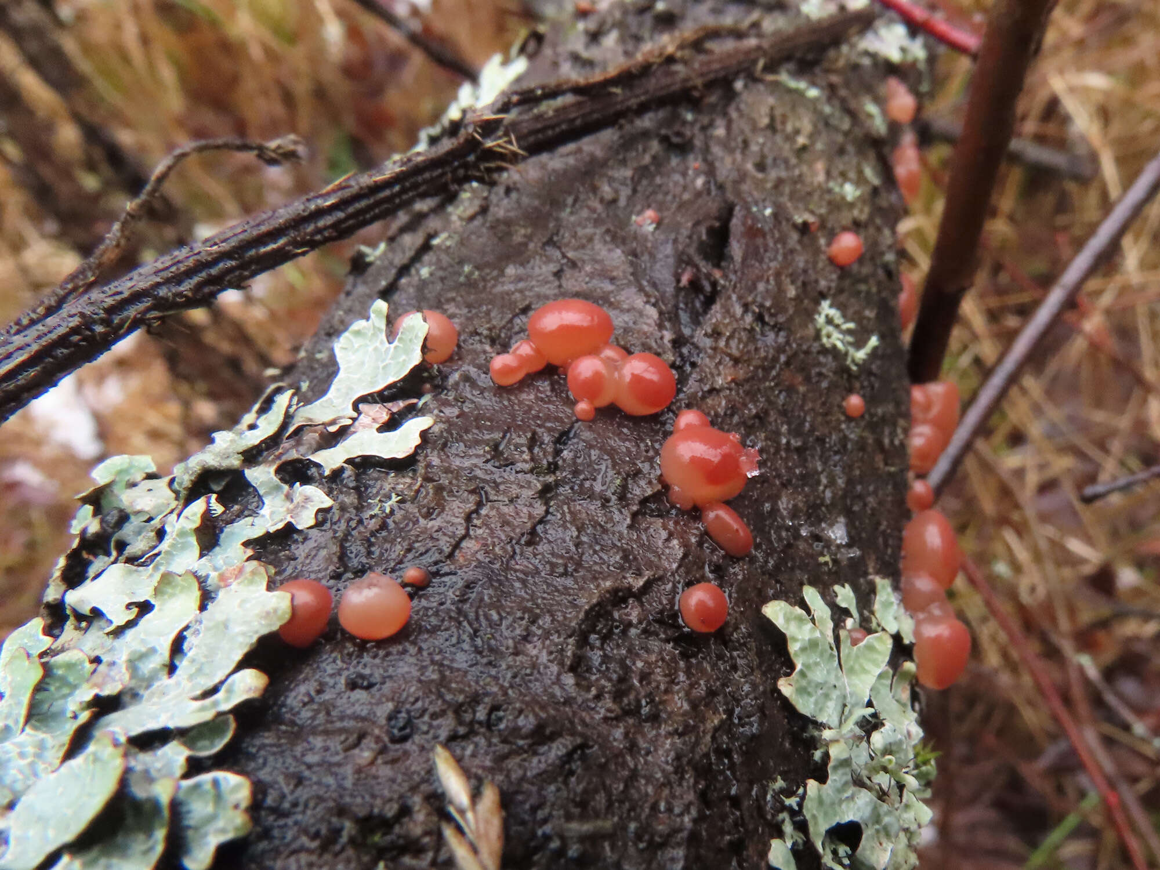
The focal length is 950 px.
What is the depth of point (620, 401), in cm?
8.2
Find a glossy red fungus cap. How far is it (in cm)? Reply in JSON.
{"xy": [705, 464], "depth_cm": 7.6}
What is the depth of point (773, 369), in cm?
9.0
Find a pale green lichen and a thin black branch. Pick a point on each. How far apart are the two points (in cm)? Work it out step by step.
Pale green lichen: pixel (841, 335), depth ≈ 9.6 cm
Thin black branch: pixel (151, 192), depth ≈ 8.6 cm
Difference in the image plane ≈ 6.7 cm
Depth difference = 9.6 − 8.6 = 1.0 cm
Total distance = √(difference in the image plane² + depth difference²) = √(6.7² + 1.0²) = 6.8 cm
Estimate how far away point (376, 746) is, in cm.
6.3
